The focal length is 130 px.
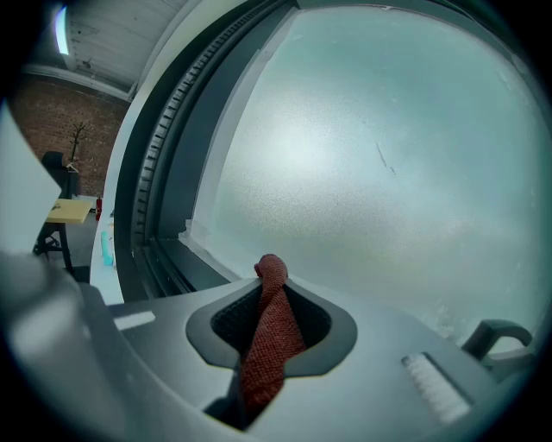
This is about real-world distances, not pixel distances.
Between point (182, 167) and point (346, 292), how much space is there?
0.24 metres

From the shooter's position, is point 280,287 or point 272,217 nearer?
point 280,287

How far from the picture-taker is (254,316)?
83 millimetres

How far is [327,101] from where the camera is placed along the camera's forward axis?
105mm

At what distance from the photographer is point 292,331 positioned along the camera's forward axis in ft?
0.23

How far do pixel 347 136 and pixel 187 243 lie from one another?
24.1cm

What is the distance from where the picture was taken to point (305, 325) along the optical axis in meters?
0.07

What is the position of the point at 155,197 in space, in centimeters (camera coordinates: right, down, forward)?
(-16.4, -2.6, 13.9)

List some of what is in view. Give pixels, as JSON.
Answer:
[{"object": "red cloth", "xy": [266, 345]}]

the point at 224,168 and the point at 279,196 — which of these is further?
the point at 224,168

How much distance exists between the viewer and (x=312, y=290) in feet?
0.34

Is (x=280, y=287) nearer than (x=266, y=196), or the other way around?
(x=280, y=287)

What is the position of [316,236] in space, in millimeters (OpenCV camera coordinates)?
(34, 17, 106)

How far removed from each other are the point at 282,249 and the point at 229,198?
90 mm

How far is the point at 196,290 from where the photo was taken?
0.10 metres

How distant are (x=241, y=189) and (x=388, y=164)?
146 millimetres

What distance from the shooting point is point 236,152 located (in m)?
0.15

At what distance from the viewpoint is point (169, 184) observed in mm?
146
